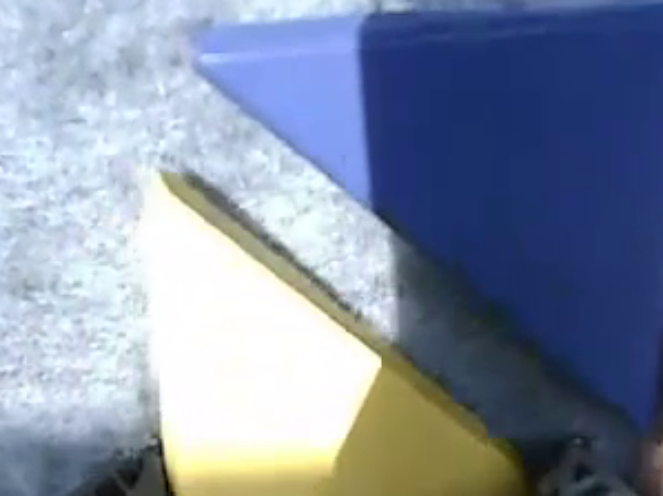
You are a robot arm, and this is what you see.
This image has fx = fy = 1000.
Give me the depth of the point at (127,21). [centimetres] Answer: roughly 9.3 centimetres
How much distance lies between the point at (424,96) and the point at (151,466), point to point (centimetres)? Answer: roughly 5.4 centimetres
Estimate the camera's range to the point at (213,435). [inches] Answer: roughly 4.4 inches
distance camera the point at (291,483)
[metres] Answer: roughly 0.114 metres
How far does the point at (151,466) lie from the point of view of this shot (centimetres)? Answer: roughly 11.4 centimetres
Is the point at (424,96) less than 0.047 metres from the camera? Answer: no
